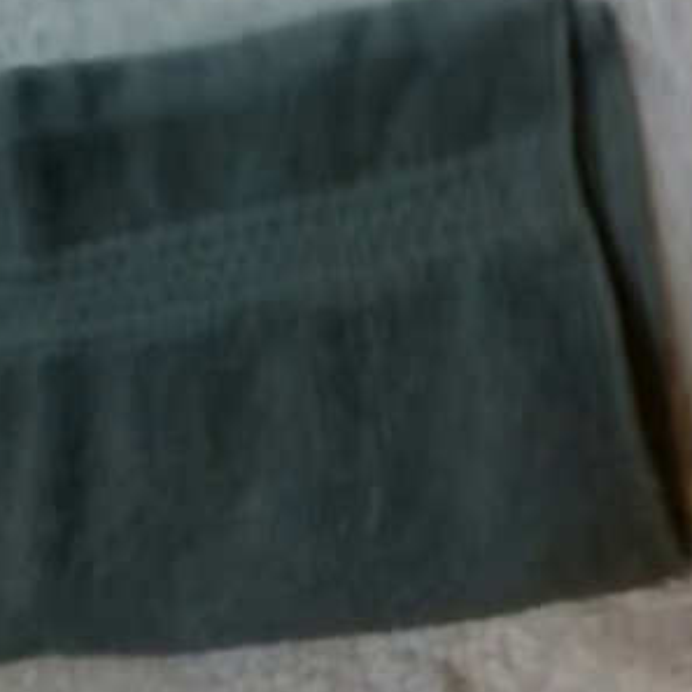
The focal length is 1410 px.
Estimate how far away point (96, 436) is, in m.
0.342
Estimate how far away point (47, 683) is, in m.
0.346
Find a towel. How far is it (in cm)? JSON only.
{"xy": [259, 336], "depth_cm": 33.0}
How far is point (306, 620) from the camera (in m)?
0.316
